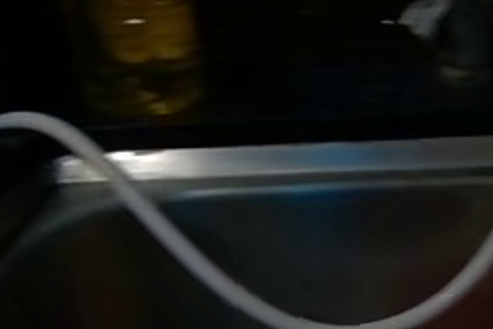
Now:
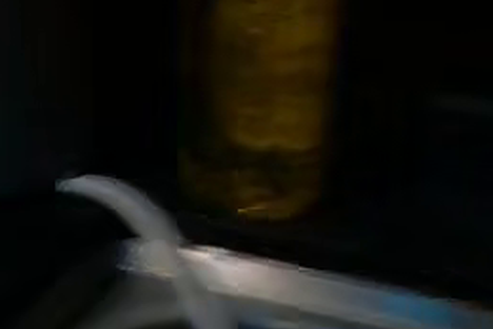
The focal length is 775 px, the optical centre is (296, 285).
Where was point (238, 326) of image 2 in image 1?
[166, 203]
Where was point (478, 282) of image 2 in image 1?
[347, 122]
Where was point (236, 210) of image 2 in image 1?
[140, 111]
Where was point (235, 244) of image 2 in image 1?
[147, 143]
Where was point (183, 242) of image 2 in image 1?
[103, 150]
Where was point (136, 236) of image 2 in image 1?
[62, 154]
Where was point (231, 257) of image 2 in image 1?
[147, 152]
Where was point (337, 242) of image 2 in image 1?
[229, 120]
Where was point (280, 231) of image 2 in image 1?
[181, 122]
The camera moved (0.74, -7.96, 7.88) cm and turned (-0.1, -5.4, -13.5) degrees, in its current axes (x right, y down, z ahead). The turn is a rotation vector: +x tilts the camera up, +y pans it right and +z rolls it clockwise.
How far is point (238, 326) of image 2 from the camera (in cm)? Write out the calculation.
In image 1: (166, 203)
Lens distortion: small
Without the rotation = (166, 203) rotated by (0.1, 5.4, 13.5) degrees = (262, 183)
Parallax in y = 183 - 326 = -143 px
Pixels from centre = 183 - 285 = -102 px
Depth = (focal length * move down - pixels from centre * move ahead) / parallax = (775 * (-7.96) - (-102) * 7.88) / (-143) = (-6169 - (-803.76)) / (-143) = -5365.24 / (-143) = 37.5 cm
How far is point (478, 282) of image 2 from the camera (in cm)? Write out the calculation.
In image 1: (347, 122)
Lens distortion: small
Without the rotation = (347, 122) rotated by (0.1, 5.4, 13.5) degrees = (458, 144)
Parallax in y = 144 - 282 = -138 px
Pixels from centre = 144 - 285 = -141 px
Depth = (focal length * move down - pixels from centre * move ahead) / parallax = (775 * (-7.96) - (-141) * 7.88) / (-138) = (-6169 - (-1111.08)) / (-138) = -5057.92 / (-138) = 36.7 cm
